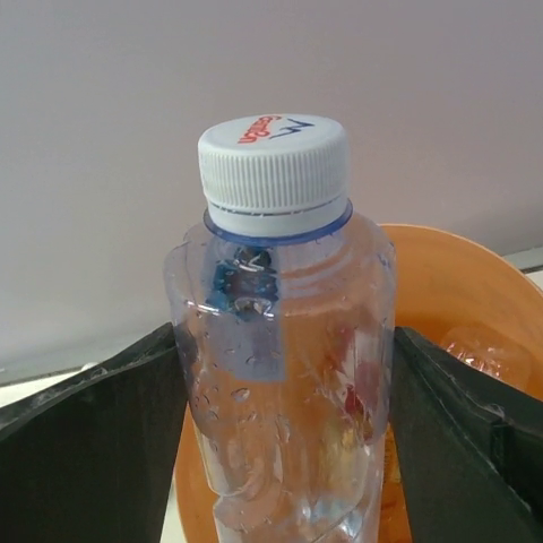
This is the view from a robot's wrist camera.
Fingertips to the white cap: how far?
66 mm.
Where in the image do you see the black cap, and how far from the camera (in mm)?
Black cap not visible.
